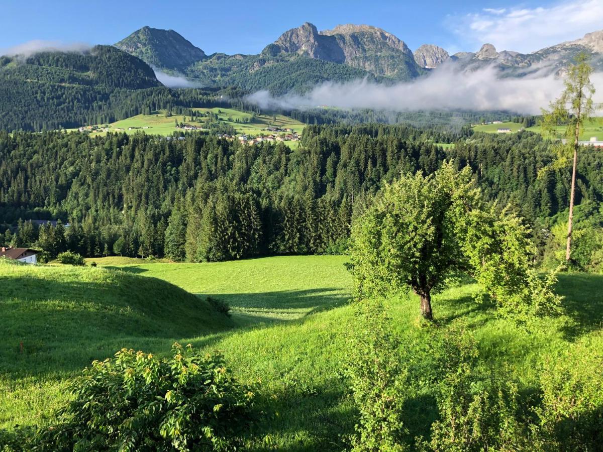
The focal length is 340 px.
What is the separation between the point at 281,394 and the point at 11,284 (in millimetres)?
21869

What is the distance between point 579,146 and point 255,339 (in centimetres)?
2635

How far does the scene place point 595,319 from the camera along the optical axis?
15508 millimetres

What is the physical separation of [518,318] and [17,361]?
20135 millimetres

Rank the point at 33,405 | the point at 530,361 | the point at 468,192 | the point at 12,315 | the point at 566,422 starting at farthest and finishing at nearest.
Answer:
1. the point at 12,315
2. the point at 468,192
3. the point at 530,361
4. the point at 33,405
5. the point at 566,422

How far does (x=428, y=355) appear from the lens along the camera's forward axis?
1289 cm

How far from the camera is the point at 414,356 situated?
33.6ft

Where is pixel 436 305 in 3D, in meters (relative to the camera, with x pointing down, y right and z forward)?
(4.59, 7.81, 19.72)

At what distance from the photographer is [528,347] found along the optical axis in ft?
46.1

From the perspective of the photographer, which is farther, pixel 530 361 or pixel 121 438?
pixel 530 361

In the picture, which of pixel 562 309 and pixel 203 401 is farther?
pixel 562 309

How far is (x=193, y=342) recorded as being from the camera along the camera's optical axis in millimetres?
18562

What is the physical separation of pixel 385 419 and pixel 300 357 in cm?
812

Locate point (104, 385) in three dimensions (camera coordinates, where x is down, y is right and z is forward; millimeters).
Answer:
(2822, -3469, 6031)

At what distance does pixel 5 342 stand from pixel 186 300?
649 inches

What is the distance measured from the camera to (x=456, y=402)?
6.87 metres

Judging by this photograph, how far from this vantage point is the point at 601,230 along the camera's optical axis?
71188mm

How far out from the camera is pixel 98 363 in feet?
21.4

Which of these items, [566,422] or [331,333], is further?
[331,333]

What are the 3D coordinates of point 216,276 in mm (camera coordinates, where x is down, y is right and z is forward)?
(10447, -17620, 70750)

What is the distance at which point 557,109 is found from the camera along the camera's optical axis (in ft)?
81.3

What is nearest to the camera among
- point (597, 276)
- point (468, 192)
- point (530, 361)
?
point (530, 361)

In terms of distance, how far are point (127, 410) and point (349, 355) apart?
4900 millimetres
